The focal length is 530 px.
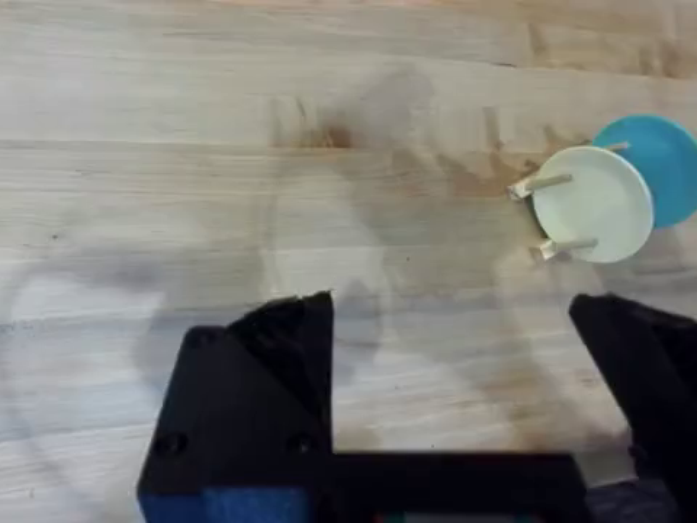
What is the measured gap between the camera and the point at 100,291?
1.366 ft

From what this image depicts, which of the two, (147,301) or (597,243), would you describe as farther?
(597,243)

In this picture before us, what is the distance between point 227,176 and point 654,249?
483 mm

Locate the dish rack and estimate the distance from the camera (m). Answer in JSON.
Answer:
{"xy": [555, 218], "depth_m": 0.533}

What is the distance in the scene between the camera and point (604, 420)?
580 mm

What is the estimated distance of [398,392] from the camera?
50.0cm

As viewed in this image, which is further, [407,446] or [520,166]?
[520,166]

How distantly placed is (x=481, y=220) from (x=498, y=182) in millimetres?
45

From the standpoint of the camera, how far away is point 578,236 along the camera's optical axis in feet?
1.706

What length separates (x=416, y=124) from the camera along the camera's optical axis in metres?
0.516

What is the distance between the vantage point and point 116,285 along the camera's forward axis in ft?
1.381

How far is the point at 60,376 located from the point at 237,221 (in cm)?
18.6

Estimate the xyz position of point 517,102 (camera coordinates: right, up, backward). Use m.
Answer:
(0.175, 0.165, -0.556)

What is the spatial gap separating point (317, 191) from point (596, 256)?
0.274 m

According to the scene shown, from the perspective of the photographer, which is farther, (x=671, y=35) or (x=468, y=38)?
(x=671, y=35)

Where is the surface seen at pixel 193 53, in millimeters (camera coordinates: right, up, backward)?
(-132, 177, -448)

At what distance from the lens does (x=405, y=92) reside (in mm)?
513

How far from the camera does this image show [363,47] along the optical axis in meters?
0.500
